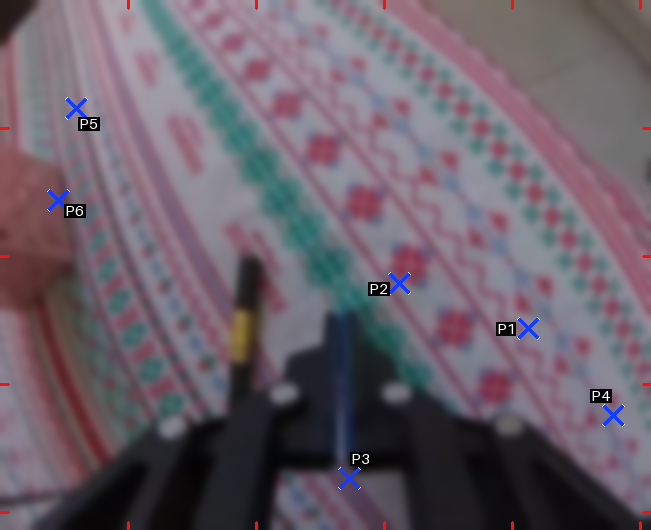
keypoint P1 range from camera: 11.4 cm
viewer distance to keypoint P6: 16.2 cm
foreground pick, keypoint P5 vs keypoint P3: keypoint P3
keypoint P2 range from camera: 12.5 cm
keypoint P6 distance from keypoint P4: 29.6 cm
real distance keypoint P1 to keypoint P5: 28.0 cm
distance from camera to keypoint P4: 10.0 cm
